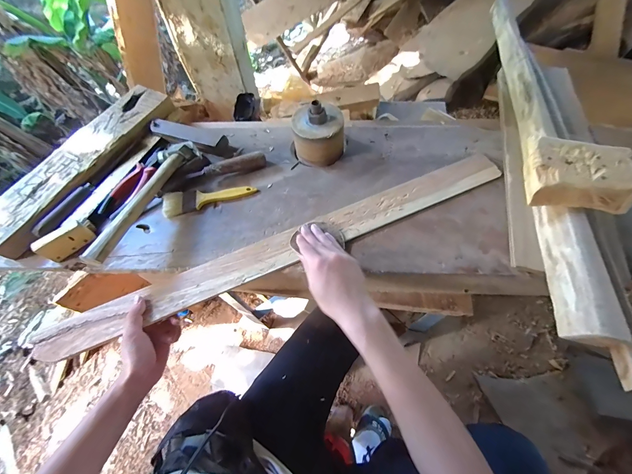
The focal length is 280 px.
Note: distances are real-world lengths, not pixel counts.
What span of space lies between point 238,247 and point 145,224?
0.201m

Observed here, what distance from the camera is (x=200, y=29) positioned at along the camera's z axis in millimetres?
689

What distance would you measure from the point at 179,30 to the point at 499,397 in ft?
4.802

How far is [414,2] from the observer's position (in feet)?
5.947

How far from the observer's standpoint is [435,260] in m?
0.455

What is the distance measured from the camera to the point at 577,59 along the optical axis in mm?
1680

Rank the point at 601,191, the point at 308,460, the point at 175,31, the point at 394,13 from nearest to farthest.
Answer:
the point at 601,191
the point at 308,460
the point at 175,31
the point at 394,13

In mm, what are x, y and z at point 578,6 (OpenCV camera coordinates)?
(1485, -1306, 1578)

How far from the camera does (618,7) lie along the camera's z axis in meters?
1.536

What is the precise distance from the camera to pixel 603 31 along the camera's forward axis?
62.33 inches

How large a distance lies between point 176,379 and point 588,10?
112.72 inches

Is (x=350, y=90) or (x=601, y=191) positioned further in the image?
(x=350, y=90)

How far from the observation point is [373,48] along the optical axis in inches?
80.07

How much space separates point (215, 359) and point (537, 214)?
1.123m

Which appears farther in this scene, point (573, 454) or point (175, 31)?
point (573, 454)

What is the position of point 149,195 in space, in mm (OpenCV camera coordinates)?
(-301, -75, 503)

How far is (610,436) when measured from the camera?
0.841 metres

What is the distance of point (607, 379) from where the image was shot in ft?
3.326

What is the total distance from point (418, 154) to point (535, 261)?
10.88 inches

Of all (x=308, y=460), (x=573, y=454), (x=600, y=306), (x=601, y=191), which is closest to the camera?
(x=600, y=306)

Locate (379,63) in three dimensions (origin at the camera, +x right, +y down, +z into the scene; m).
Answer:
(0.442, -1.200, 1.925)

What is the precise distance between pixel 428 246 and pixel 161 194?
20.03 inches

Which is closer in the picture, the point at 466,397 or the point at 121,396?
the point at 121,396
